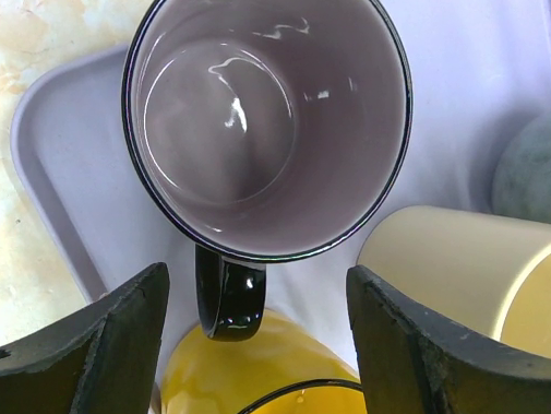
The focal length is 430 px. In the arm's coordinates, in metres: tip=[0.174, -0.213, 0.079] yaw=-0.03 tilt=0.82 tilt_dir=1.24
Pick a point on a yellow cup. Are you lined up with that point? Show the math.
Yellow cup: at (297, 406)
Spot straight below the gripper: (258, 276)
Error right in the picture ≈ 0.039 m
Error up in the picture ≈ -0.087 m
Picture right, in the arm's axes = (cos(yaw), sin(yaw)) = (cos(-0.03), sin(-0.03)) = (1.000, -0.030)
Picture up, in the arm's axes = (-sin(yaw), cos(yaw)) = (0.030, 1.000)
Move = error right × picture right + error up × picture up = 0.039 × (1.000, -0.030) + (-0.087) × (0.030, 1.000) = (0.036, -0.088) m
Goal = tip + move = (0.174, -0.213) + (0.036, -0.088) = (0.210, -0.301) m
Distance to move = √(0.036² + (-0.088)²) = 0.095 m
Lined up (within 0.02 m)? 0.095 ≥ 0.02, so no
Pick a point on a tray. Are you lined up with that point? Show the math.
Tray: at (486, 24)
Spot straight below the gripper: (258, 276)
Error right in the picture ≈ 0.154 m
Error up in the picture ≈ 0.120 m
Picture right, in the arm's axes = (cos(yaw), sin(yaw)) = (cos(-0.03), sin(-0.03)) = (1.000, -0.030)
Picture up, in the arm's axes = (-sin(yaw), cos(yaw)) = (0.030, 1.000)
Move = error right × picture right + error up × picture up = 0.154 × (1.000, -0.030) + 0.120 × (0.030, 1.000) = (0.158, 0.115) m
Goal = tip + move = (0.174, -0.213) + (0.158, 0.115) = (0.332, -0.098) m
Distance to move = √(0.158² + 0.115²) = 0.195 m
Lined up (within 0.02 m)? 0.195 ≥ 0.02, so no
